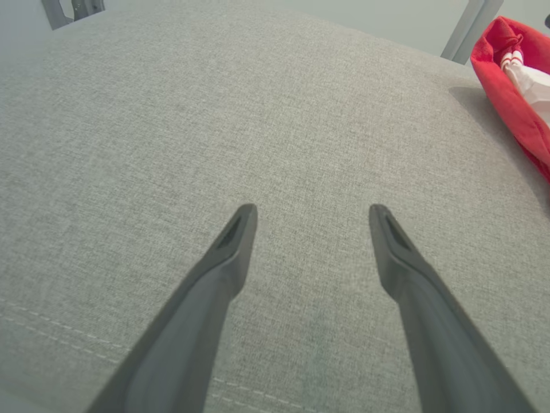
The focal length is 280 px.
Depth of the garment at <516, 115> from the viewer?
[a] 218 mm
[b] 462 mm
a

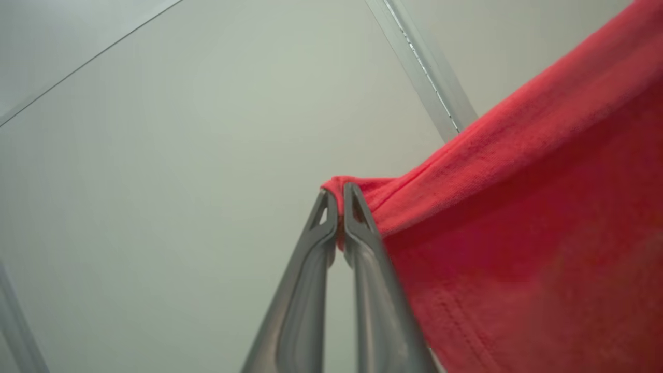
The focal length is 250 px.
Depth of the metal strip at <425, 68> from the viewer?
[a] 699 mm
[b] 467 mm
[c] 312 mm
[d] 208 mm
b

